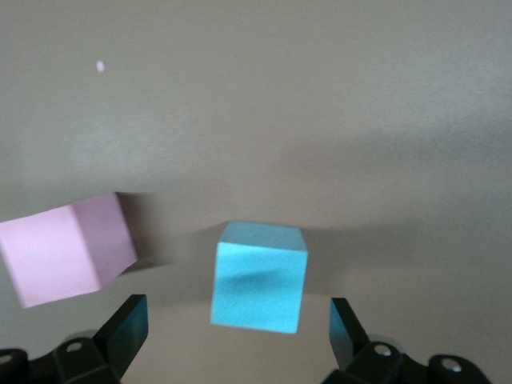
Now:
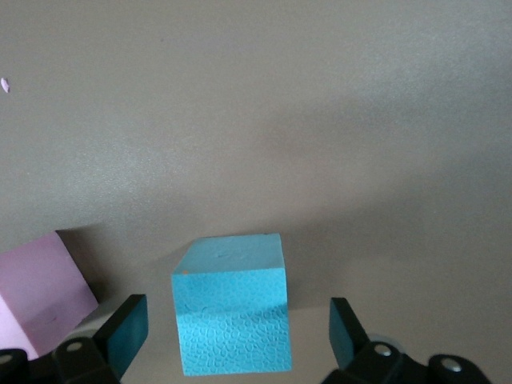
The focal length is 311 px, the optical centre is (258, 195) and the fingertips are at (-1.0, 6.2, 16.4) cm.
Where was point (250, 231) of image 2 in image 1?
[274, 223]
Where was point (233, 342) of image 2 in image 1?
[256, 302]
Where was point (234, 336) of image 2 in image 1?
[258, 298]
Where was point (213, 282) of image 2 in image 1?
[250, 253]
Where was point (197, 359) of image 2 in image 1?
[224, 311]
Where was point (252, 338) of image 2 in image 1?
[271, 301]
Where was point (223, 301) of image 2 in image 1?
[255, 269]
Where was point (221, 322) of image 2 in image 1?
[250, 285]
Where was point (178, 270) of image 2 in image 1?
[223, 239]
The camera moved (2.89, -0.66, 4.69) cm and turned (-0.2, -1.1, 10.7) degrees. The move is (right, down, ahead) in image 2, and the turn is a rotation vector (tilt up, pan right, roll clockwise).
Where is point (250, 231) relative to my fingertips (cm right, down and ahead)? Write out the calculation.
Match in image 1: (274, 223)
Lens distortion: small
Without the rotation = (274, 223) rotated by (0.2, 1.1, -10.7) degrees = (285, 218)
Shift in x = 285 - 250 = 35 px
Pixels from centre = 285 - 258 = 27 px
Depth = (focal length * move right - pixels from centre * move ahead) / shift = (311 * 2.89 - 27 * 4.69) / 35 = (898.79 - 126.63) / 35 = 772.16 / 35 = 22.1 cm
Right of the camera = (x - centre x) * depth / focal length = (250 - 258) * 22.1 / 311 = -0.6 cm
Down from the camera = (y - centre y) * depth / focal length = (231 - 195) * 22.1 / 311 = 2.6 cm
From the fingertips = (right, down, depth) - fingertips = (-0.6, 2.6, 22.1) - (-1.0, 6.2, 16.4) = (0.4, -3.6, 5.7) cm
Would the fingertips close on that exact spot? no
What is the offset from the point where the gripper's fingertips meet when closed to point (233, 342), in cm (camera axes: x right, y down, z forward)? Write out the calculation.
Match in image 1: (256, 302)
Lens distortion: small
Without the rotation = (256, 302) rotated by (0.2, 1.1, -10.7) degrees = (282, 299)
Shift in x = 282 - 233 = 49 px
Pixels from centre = 282 - 258 = 24 px
Depth = (focal length * move right - pixels from centre * move ahead) / shift = (311 * 2.89 - 24 * 4.69) / 49 = (898.79 - 112.56) / 49 = 786.23 / 49 = 16.0 cm
Right of the camera = (x - centre x) * depth / focal length = (233 - 258) * 16.0 / 311 = -1.3 cm
Down from the camera = (y - centre y) * depth / focal length = (342 - 195) * 16.0 / 311 = 7.6 cm
From the fingertips = (right, down, depth) - fingertips = (-1.3, 7.6, 16.0) - (-1.0, 6.2, 16.4) = (-0.3, 1.4, -0.4) cm
Would the fingertips close on that exact spot? maybe
